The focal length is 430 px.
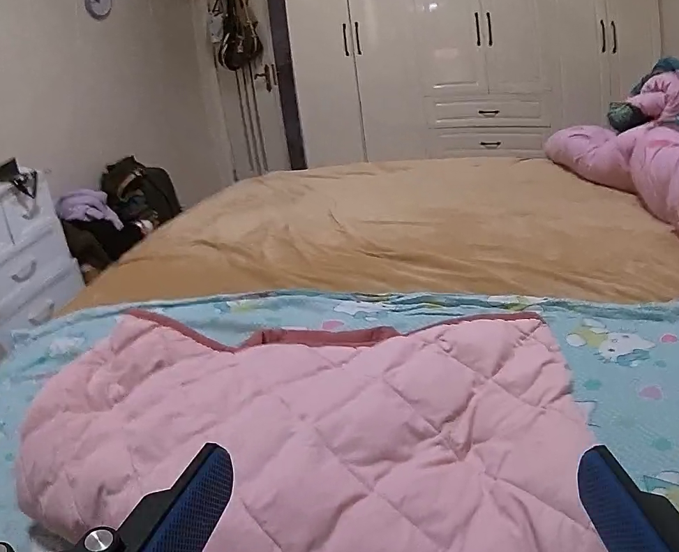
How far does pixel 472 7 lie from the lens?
2.091 meters

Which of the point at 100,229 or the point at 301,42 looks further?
the point at 301,42

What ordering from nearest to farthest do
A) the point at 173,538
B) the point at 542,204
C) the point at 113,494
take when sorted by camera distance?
the point at 173,538 → the point at 113,494 → the point at 542,204

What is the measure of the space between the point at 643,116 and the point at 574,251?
0.776 m

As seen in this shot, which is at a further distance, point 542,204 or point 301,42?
point 301,42

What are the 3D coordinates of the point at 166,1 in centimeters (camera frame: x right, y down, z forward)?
(-139.4, -211.4, 258.7)

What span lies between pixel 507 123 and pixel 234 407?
252.2 cm

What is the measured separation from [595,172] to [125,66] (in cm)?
270.3

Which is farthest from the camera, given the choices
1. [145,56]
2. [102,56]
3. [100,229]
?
[145,56]

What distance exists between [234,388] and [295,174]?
1.468 meters

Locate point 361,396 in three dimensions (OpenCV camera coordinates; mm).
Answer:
(17, 96, 334)

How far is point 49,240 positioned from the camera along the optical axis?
4.878ft

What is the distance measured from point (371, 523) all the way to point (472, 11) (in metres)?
2.657

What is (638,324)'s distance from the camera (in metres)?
0.493

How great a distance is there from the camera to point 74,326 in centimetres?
77.4

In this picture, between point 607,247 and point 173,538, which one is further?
point 607,247

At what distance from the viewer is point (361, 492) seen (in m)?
0.256

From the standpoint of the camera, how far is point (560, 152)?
4.515 feet

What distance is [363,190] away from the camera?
1368 millimetres

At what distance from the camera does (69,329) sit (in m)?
0.761

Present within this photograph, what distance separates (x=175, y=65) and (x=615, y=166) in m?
3.024

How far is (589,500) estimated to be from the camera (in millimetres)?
87

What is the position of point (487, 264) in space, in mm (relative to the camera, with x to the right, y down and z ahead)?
(261, -23, 729)
